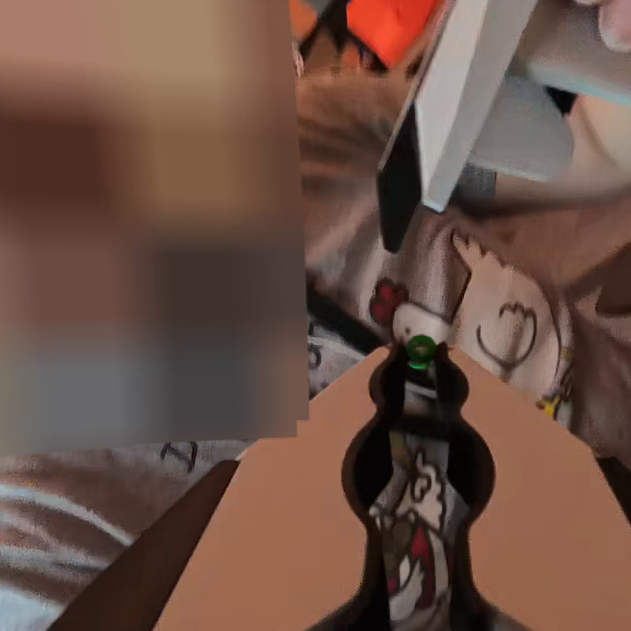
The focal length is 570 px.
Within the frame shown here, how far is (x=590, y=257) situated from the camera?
176.8cm

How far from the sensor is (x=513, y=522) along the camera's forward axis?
0.246ft

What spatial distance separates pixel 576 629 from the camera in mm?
59

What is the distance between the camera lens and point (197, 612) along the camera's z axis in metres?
0.07

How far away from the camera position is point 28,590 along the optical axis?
0.35 m
